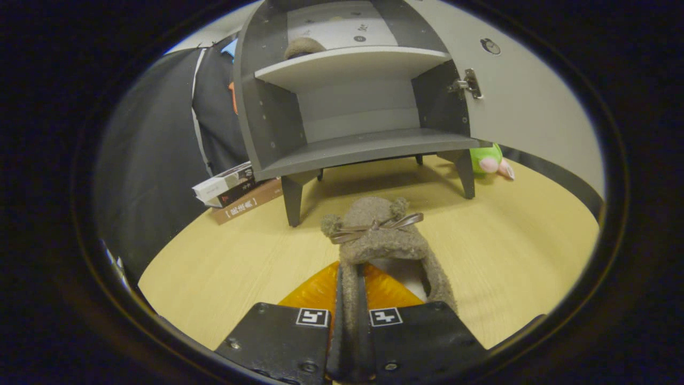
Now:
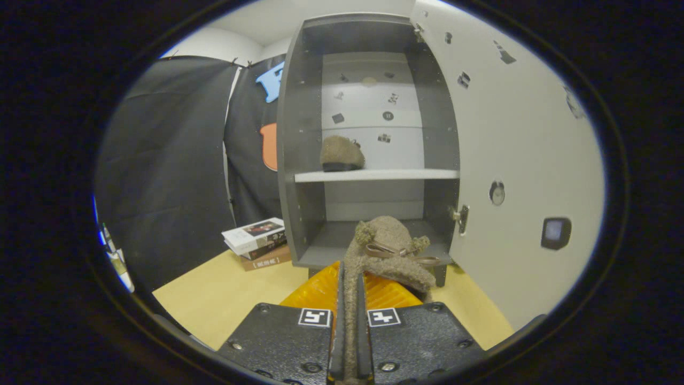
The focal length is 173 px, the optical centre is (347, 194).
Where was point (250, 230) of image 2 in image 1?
[222, 175]
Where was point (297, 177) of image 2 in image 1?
[257, 73]
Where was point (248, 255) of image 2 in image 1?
[218, 201]
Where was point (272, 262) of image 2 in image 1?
[248, 205]
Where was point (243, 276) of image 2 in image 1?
[218, 230]
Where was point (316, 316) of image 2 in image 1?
on the gripper
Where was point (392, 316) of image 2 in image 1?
on the gripper
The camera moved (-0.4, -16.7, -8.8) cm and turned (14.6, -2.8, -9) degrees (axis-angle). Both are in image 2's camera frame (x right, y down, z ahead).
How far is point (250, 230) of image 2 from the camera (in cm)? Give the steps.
Same point in image 1: (222, 175)
Lens distortion: too large to triangulate
Estimated depth ≈ 56.9 cm
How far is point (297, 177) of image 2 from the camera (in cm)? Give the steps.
Same point in image 1: (257, 73)
Lens distortion: too large to triangulate
Estimated depth ≈ 35.1 cm
